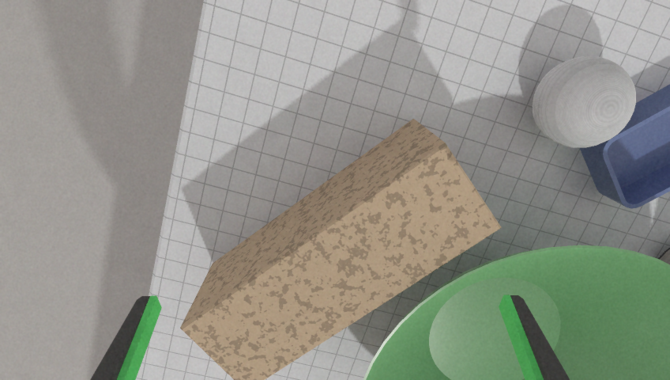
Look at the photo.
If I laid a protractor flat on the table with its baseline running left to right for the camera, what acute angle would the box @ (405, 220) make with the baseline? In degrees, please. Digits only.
36
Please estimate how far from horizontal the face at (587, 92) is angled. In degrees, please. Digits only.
35
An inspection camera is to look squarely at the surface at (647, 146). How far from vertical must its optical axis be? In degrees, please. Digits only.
0
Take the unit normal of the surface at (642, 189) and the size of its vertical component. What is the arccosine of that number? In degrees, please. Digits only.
90
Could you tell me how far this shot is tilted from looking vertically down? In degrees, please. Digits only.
19
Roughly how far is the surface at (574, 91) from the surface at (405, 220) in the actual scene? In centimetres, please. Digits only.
8.8
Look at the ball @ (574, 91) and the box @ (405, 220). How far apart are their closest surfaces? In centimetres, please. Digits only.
4.3
